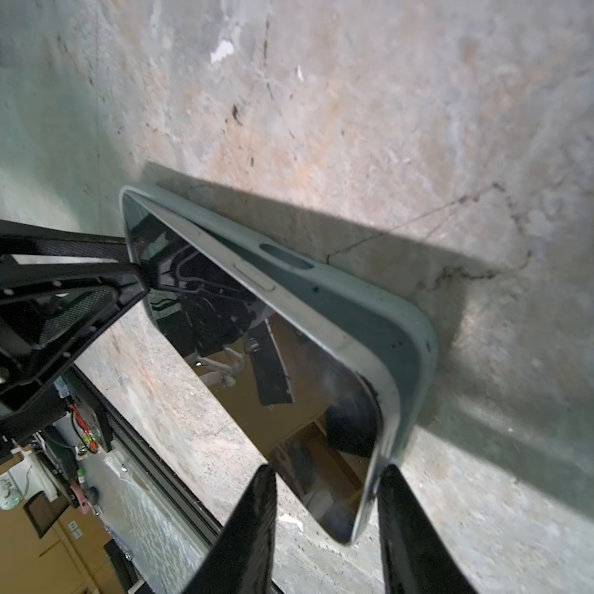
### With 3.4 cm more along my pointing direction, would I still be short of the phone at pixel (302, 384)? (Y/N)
N.

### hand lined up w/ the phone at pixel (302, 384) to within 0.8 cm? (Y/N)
N.

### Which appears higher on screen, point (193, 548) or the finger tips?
The finger tips.

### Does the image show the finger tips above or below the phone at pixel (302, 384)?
Below.

